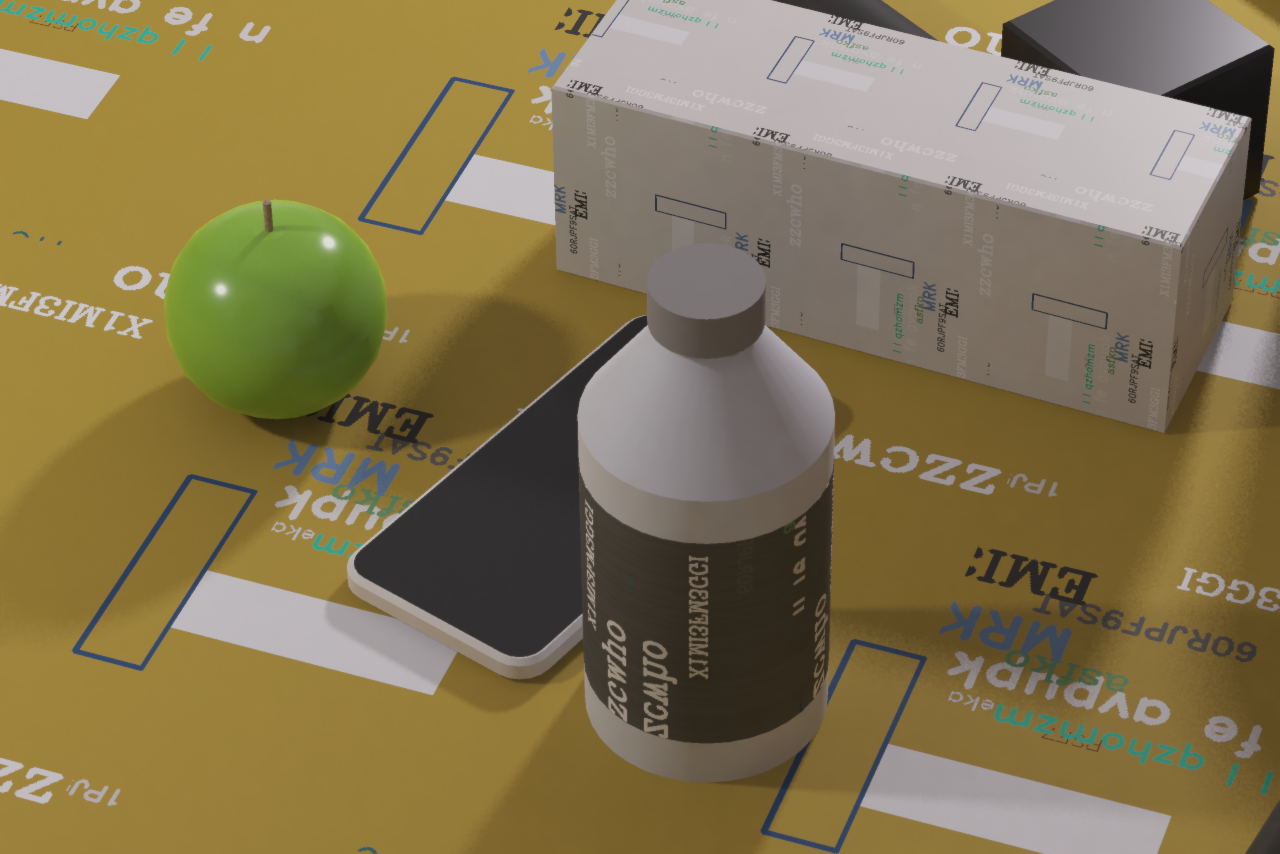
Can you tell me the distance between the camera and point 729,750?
1166 mm

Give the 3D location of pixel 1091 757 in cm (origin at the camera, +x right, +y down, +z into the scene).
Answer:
(12.2, 8.9, 117.9)

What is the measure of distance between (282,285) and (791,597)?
196 millimetres

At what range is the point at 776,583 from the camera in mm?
1132

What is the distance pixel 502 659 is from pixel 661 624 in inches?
3.02

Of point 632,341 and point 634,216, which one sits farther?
point 634,216

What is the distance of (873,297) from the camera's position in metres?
1.289

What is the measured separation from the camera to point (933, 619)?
121.9cm

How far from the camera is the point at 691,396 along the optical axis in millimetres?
1103

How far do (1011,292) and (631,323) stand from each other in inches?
4.59

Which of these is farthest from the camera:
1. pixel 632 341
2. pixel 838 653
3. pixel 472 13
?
pixel 472 13

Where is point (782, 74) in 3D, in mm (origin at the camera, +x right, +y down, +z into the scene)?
(42, -104, 1291)

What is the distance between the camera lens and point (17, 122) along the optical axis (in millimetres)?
1393

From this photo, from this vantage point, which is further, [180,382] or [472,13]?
[472,13]

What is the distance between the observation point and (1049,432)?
1277mm

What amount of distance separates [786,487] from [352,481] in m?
0.195

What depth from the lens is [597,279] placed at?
1330 millimetres
